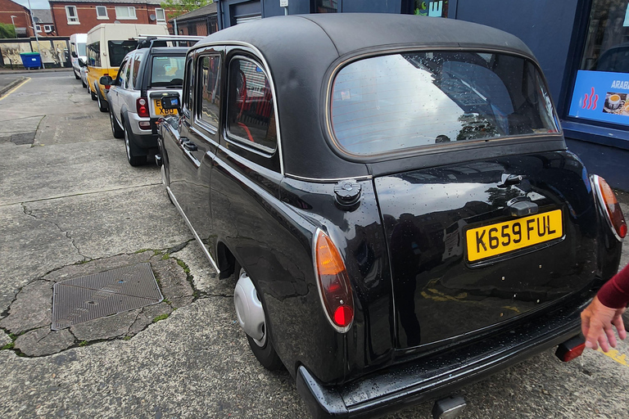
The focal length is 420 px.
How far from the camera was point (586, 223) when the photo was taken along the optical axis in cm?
216

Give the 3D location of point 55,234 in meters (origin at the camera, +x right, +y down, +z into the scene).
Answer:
(-2.85, 0.27, 4.65)

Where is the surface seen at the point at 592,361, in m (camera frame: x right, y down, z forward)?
(1.77, 0.97, 2.69)

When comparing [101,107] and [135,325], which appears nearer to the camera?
[135,325]

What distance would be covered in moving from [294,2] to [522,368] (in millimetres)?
11265

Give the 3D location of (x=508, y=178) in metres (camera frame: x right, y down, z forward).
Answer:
(0.91, -0.14, 1.98)

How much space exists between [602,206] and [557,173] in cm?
35

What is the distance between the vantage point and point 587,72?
5.76m

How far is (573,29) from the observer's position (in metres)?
5.57

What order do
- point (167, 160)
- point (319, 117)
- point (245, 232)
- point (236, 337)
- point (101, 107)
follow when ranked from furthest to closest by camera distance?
point (101, 107) → point (167, 160) → point (236, 337) → point (245, 232) → point (319, 117)

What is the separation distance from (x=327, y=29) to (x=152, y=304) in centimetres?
246

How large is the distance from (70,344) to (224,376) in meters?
1.17

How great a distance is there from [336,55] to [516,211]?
111 centimetres

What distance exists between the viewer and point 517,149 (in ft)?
7.32

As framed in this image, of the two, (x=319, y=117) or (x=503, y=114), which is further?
(x=503, y=114)

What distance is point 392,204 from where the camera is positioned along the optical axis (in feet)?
5.94

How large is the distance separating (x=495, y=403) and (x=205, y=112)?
2699 millimetres

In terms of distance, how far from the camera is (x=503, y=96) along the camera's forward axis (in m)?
2.43

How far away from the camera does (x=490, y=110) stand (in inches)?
93.1

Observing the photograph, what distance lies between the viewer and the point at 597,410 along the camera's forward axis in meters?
2.30

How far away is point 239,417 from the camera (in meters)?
2.30

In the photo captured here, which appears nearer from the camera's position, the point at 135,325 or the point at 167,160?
the point at 135,325

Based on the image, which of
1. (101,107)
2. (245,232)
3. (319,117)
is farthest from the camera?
(101,107)
